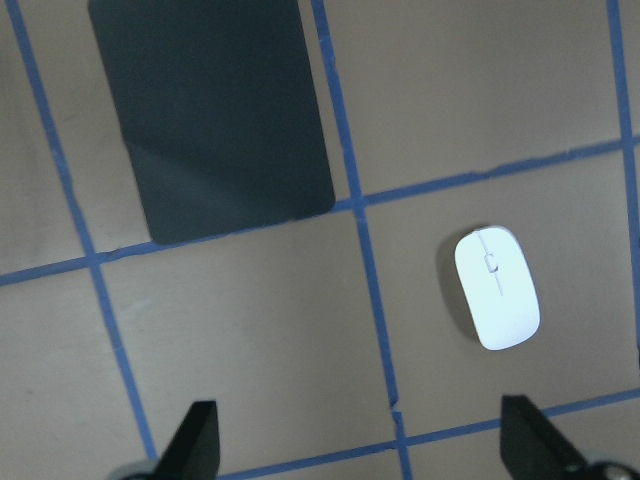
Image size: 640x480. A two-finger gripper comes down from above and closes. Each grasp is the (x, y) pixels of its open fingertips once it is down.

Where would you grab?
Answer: [[452, 301], [537, 270]]

